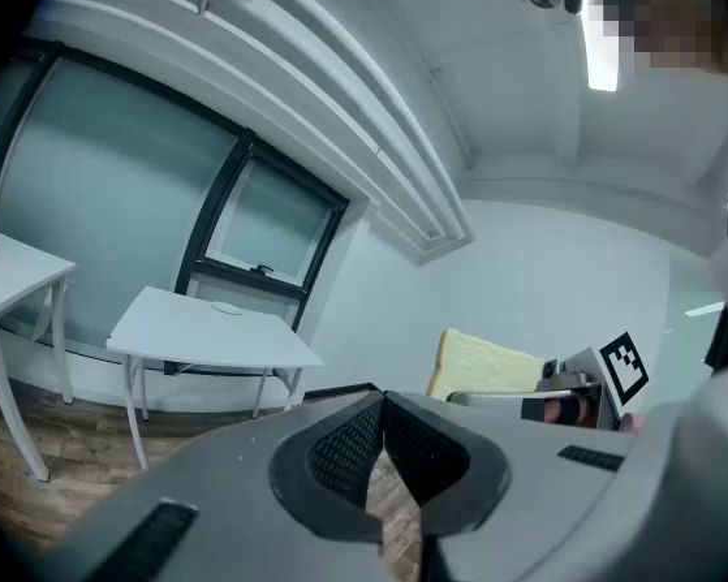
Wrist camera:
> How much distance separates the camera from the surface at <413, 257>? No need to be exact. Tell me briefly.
About 2.0 meters.
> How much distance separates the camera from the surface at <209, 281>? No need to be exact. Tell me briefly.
About 1.2 meters.
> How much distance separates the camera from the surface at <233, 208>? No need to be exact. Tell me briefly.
About 1.1 meters.
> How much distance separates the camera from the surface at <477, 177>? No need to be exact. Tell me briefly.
About 1.9 meters.
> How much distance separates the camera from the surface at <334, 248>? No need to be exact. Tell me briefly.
About 1.5 meters.
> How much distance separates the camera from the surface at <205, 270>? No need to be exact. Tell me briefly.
About 1.1 meters.
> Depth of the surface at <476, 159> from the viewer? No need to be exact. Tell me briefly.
Somewhere near 2.0 meters.
